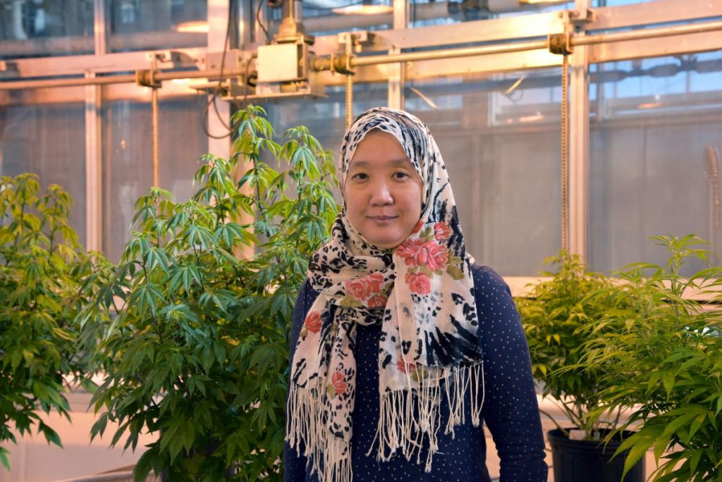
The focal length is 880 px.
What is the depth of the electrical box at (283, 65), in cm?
391.2
